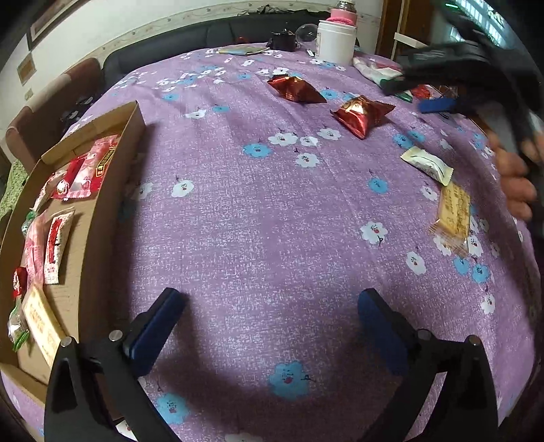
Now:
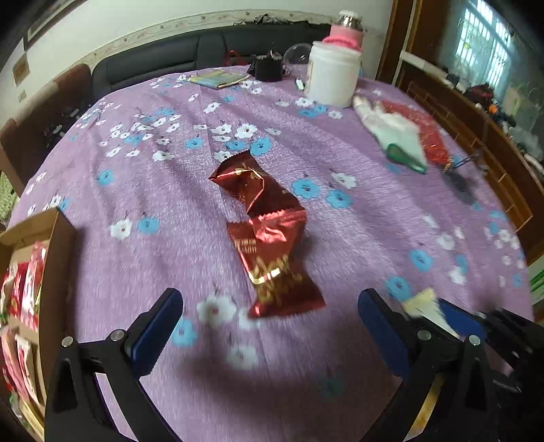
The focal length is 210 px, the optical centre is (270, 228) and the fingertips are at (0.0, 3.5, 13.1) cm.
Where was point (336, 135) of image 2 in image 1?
[343, 74]
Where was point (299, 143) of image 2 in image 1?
[319, 77]
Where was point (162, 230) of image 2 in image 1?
[232, 110]
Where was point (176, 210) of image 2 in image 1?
[243, 101]
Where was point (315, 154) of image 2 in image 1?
[330, 83]
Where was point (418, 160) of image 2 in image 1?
[405, 94]
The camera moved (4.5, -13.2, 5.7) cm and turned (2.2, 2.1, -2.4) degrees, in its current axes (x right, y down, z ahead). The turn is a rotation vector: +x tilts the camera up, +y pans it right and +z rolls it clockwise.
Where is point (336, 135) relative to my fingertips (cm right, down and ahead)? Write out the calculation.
Same point in image 1: (343, 74)
Lens distortion: too large to triangulate
Depth ≈ 23.9 cm
Right of the camera ≈ 8.5 cm
Down from the camera ≈ -11.9 cm
Offset = (right, down, depth) − fingertips = (8.5, -11.9, 23.9) − (0.0, 3.5, 13.1) = (8.5, -15.4, 10.8) cm
Between the fingers? no
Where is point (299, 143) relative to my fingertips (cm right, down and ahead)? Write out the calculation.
Same point in image 1: (319, 77)
Lens distortion: too large to triangulate
Depth ≈ 22.0 cm
Right of the camera ≈ 3.2 cm
Down from the camera ≈ -9.5 cm
Offset = (right, down, depth) − fingertips = (3.2, -9.5, 22.0) − (0.0, 3.5, 13.1) = (3.2, -13.0, 8.9) cm
Between the fingers? no
